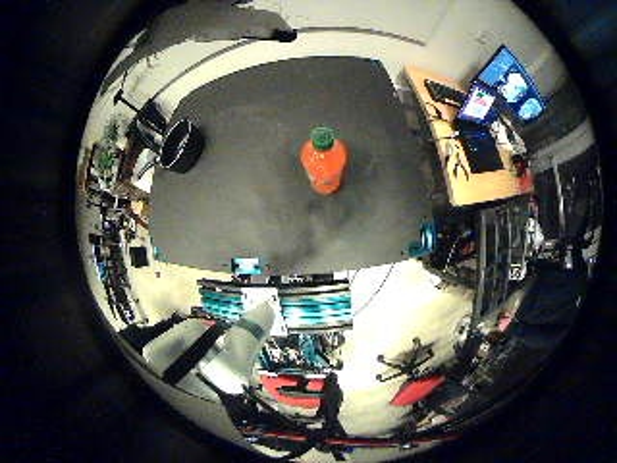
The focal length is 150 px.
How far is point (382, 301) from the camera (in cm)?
108.4
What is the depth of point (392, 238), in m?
0.37
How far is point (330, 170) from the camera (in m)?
0.22
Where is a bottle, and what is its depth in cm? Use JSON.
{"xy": [324, 155], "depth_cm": 20.1}
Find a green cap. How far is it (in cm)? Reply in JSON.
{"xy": [322, 136], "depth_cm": 17.7}
